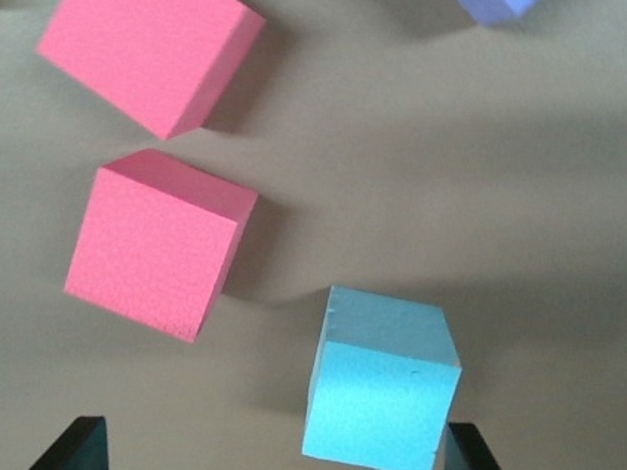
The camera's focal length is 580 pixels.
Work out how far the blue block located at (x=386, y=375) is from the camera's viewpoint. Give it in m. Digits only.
0.24
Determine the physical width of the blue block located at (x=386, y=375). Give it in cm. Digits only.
6
